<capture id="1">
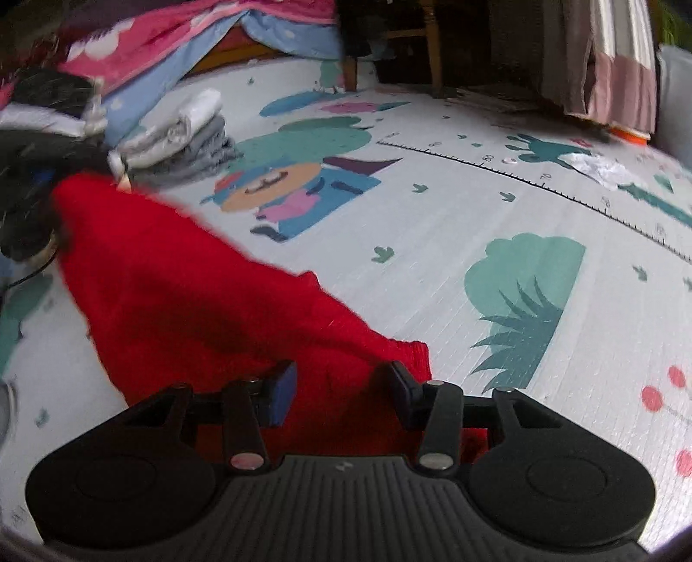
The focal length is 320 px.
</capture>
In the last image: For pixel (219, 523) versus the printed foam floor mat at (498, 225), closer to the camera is pixel (219, 523).
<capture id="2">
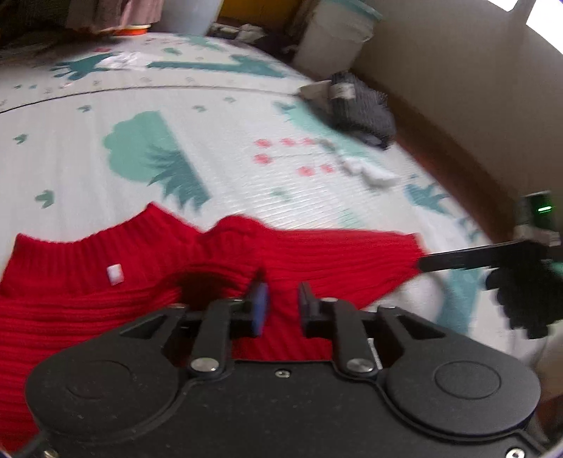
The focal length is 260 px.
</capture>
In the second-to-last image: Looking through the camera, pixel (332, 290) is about 270 mm away.
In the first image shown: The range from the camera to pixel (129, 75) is 528 mm.
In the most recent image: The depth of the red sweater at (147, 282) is 158 mm.
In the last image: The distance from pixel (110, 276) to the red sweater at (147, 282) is 27 mm.
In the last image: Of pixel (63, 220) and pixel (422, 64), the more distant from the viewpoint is pixel (422, 64).
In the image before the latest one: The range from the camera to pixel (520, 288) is 243 mm.
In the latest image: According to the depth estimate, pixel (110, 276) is 146 mm from the camera.
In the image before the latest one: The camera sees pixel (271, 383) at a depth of 103 mm.
